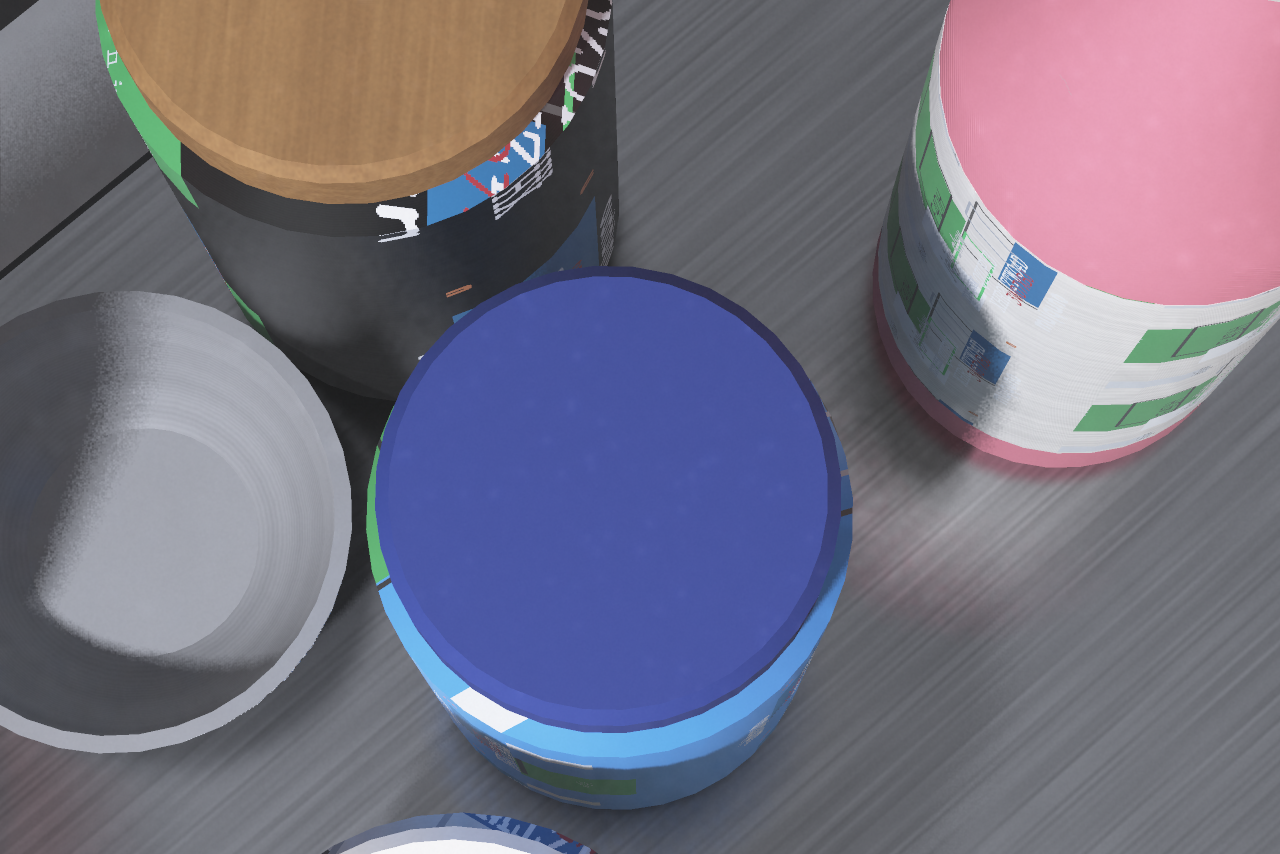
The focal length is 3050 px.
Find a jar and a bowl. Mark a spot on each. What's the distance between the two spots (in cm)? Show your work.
Jar: at (610, 532), depth ≈ 41.9 cm
Bowl: at (157, 520), depth ≈ 55.8 cm
Offset across the image ≈ 8.4 cm
Depth offset = 55.8 - 41.9 = 13.9 cm
Straight-line distance = sqrt(offset across the image^2 + depth offset^2) = sqrt(8.4^2 + 13.9^2) = 16.2 cm
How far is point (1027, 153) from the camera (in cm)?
41.1
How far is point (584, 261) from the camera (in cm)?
52.9
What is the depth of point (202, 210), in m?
0.459
